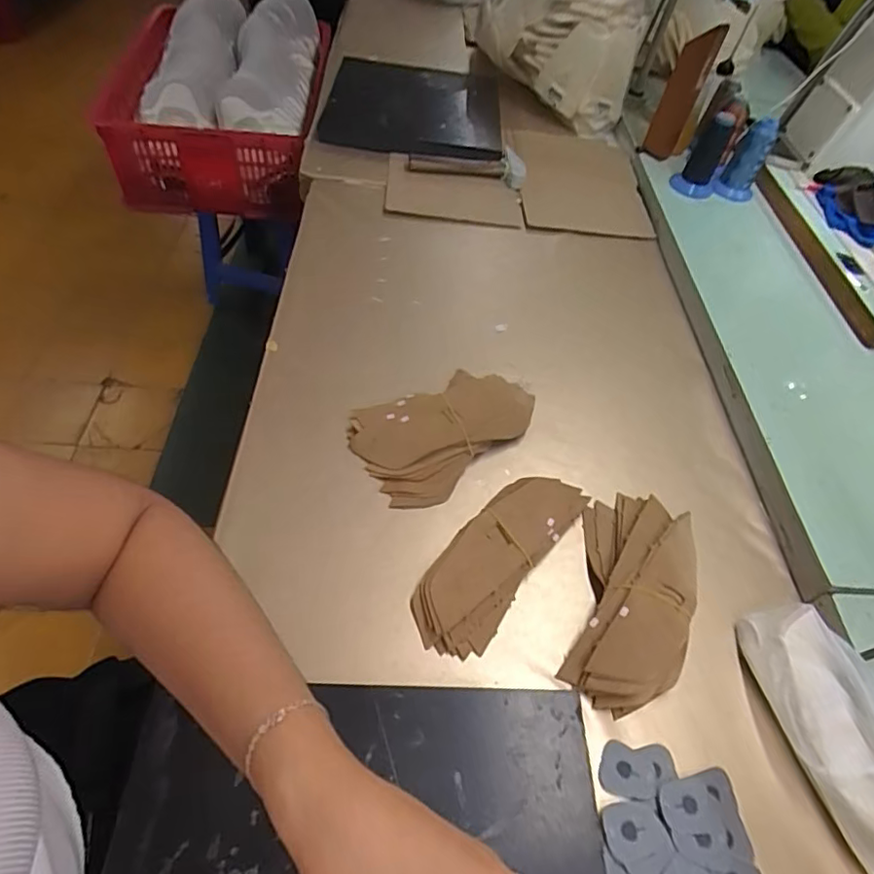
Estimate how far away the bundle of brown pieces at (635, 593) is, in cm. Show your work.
Edges: (654, 496), (616, 718)
Real span ≈ 19.3 cm
Span in pixels = sqrt((654 - 616)^2 + (718 - 496)^2) = 225 px
Focal length ≈ 560 px
Distance = focal length * real span / span in pixels = 560 * 19.3 / 225 = 48.0 cm
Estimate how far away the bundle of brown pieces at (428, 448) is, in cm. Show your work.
Edges: (365, 467), (534, 400)
Real span ≈ 18.4 cm
Span in pixels = sqrt((534 - 365)^2 + (467 - 400)^2) = 182 px
Distance = focal length * real span / span in pixels = 560 * 18.4 / 182 = 56.6 cm
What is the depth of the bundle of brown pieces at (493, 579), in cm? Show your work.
Edges: (547, 477), (427, 648)
Real span ≈ 18.4 cm
Span in pixels = sqrt((547 - 427)^2 + (648 - 477)^2) = 209 px
Distance = focal length * real span / span in pixels = 560 * 18.4 / 209 = 49.3 cm
